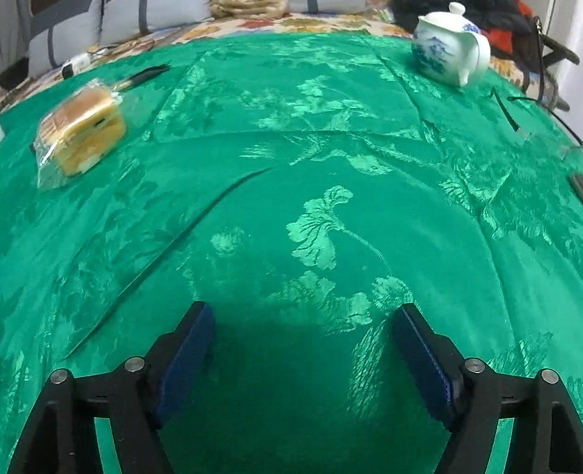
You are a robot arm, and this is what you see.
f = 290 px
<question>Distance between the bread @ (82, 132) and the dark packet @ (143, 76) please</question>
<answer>19.7 cm</answer>
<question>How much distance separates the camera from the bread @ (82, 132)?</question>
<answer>16.6 cm</answer>
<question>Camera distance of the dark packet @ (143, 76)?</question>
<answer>30.4 cm</answer>
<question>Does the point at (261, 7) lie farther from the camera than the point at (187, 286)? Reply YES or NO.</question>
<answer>YES</answer>
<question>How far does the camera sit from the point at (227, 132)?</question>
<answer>20.3 cm</answer>
